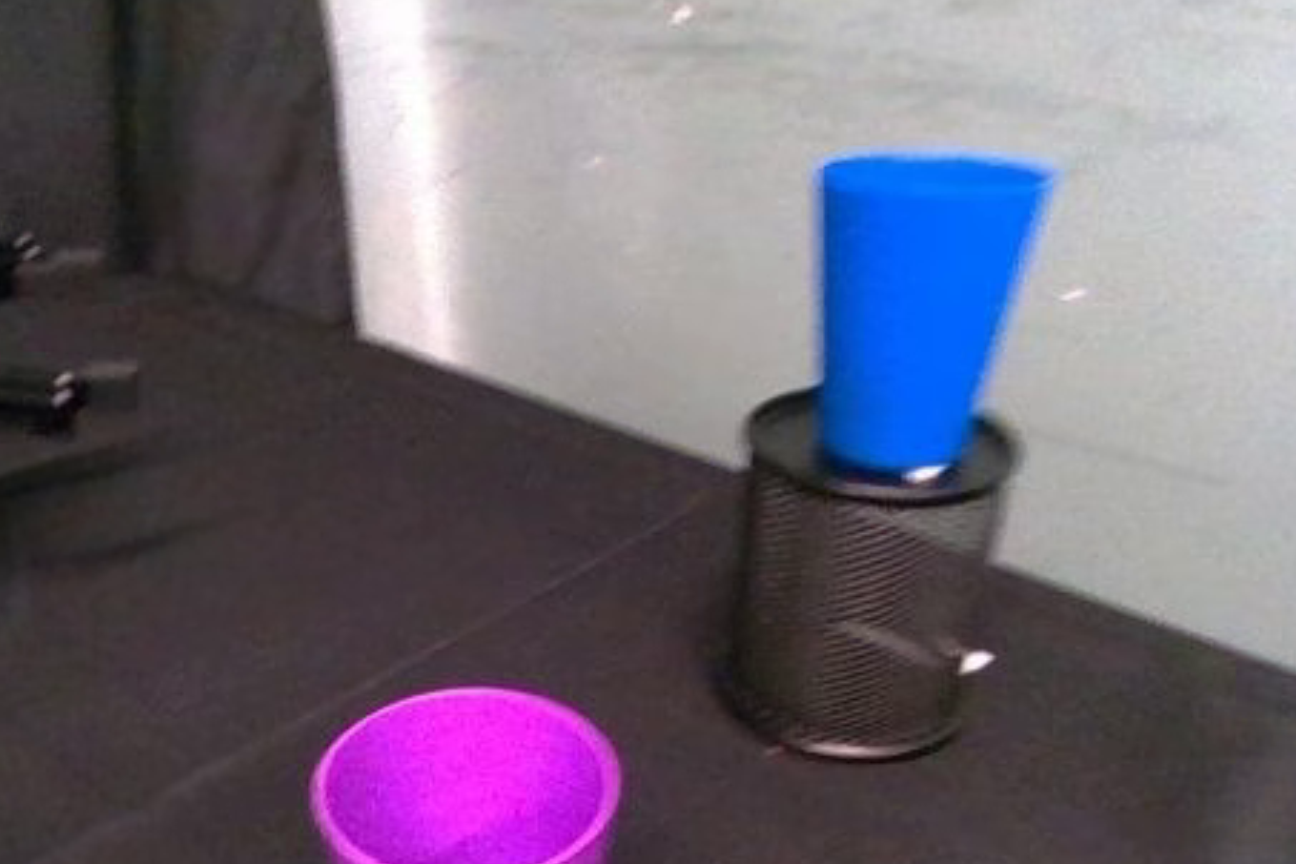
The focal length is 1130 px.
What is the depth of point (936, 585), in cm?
33.5
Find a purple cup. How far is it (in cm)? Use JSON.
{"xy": [462, 802], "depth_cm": 27.4}
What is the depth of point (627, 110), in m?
0.879
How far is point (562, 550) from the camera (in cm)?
49.7
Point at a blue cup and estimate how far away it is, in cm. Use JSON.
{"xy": [925, 236], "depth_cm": 29.4}
